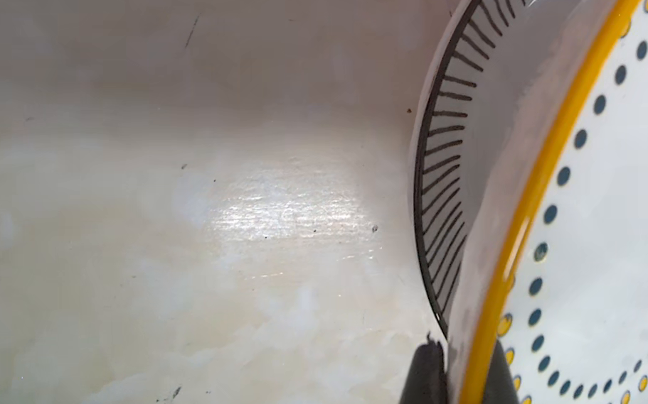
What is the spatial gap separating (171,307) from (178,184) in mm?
44

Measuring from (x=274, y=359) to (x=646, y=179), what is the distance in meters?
0.159

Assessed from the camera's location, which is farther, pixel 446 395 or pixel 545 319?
pixel 545 319

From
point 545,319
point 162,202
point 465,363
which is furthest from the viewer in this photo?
point 162,202

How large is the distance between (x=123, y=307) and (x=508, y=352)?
0.139 metres

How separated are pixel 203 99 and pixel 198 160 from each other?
0.069ft

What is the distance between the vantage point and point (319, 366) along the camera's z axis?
8.79 inches

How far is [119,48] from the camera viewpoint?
0.578ft

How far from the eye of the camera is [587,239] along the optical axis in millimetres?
142

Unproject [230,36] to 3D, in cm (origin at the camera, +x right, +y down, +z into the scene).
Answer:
(-3.2, -5.5, 17.6)

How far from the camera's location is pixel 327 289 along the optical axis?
8.34 inches

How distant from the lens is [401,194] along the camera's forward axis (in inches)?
7.90

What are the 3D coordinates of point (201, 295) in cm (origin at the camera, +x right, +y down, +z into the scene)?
(-4.2, 3.0, 20.8)

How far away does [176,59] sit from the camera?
0.585 ft

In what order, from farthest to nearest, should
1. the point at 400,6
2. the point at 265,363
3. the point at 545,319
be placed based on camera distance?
the point at 265,363 > the point at 400,6 > the point at 545,319

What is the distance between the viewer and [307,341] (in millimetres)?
219

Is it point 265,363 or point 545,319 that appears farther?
point 265,363

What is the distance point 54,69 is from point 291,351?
12.9cm

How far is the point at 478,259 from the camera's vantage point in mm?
80

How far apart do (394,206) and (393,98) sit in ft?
0.140

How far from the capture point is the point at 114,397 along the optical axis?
8.61 inches

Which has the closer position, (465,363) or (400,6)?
(465,363)

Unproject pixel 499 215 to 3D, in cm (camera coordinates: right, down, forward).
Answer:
(2.9, 0.2, 7.6)
